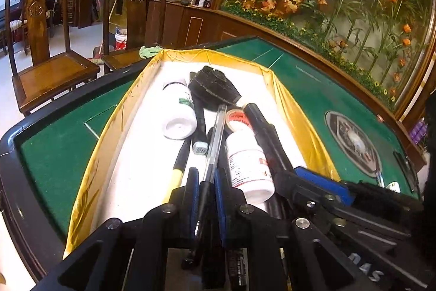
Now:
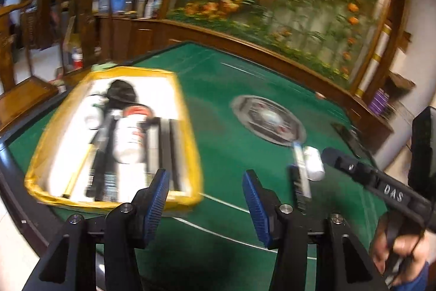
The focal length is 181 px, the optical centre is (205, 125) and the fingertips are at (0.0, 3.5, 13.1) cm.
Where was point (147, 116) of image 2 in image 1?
[250, 126]
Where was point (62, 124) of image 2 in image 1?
[121, 126]
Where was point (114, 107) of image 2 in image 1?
[205, 107]
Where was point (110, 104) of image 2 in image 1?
[198, 101]
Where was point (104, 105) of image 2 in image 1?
[192, 102]
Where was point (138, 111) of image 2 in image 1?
[241, 119]
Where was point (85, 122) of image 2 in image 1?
[166, 127]
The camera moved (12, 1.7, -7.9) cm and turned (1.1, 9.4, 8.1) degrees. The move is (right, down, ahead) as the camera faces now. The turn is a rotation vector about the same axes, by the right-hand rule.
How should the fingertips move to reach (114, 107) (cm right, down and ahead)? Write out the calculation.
In image 1: (205, 107)
Lens distortion: too large to triangulate
Depth by eye ≈ 27.9 cm
Right of the camera ≈ -15.5 cm
Down from the camera ≈ -3.1 cm
From the fingertips = (right, down, depth) - fingertips = (-15.5, -3.1, 27.9) - (0.0, 3.5, 13.1) = (-15.5, -6.6, 14.8) cm
Between the fingers? no
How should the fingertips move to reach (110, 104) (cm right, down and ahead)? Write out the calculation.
In image 1: (198, 101)
Lens distortion: too large to triangulate
Depth by eye ≈ 27.8 cm
Right of the camera ≈ -16.4 cm
Down from the camera ≈ -3.7 cm
From the fingertips = (right, down, depth) - fingertips = (-16.4, -3.7, 27.8) - (0.0, 3.5, 13.1) = (-16.4, -7.2, 14.7) cm
Between the fingers? no
